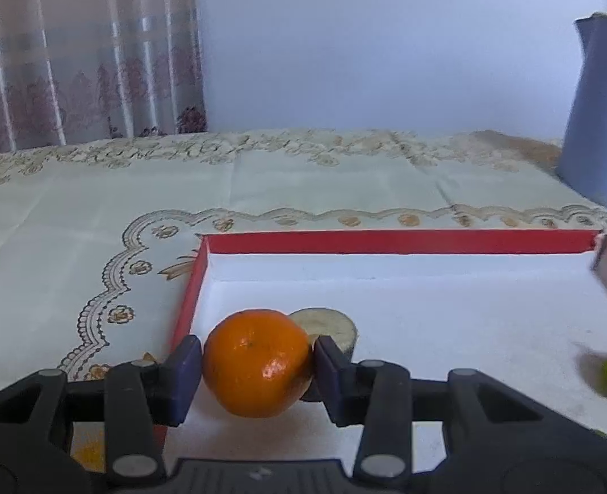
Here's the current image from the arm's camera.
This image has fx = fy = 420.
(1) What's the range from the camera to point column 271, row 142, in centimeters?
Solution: 52.1 centimeters
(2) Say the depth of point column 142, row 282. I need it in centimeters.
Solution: 27.7 centimeters
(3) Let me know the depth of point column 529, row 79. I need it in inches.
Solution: 36.8 inches
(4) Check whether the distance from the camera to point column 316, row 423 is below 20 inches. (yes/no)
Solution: yes
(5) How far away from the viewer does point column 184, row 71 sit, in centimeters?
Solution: 115.6 centimeters
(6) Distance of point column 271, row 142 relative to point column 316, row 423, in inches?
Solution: 15.7 inches
